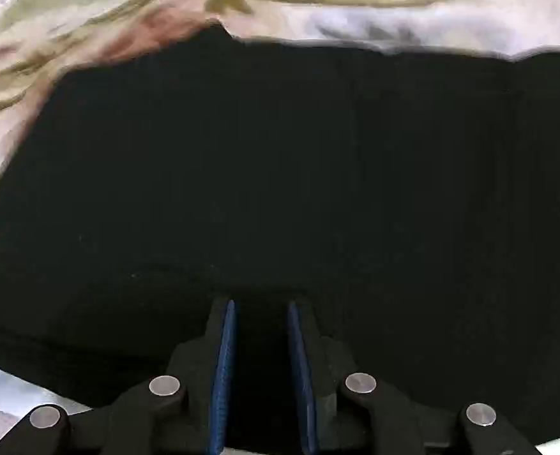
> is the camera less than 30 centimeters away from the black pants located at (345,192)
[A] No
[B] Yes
B
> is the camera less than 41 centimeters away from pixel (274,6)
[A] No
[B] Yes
B
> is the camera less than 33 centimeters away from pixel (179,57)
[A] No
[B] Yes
B
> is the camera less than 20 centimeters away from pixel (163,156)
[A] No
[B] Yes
B
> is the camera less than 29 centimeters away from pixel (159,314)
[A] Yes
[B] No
A
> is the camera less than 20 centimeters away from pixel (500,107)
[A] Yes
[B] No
A
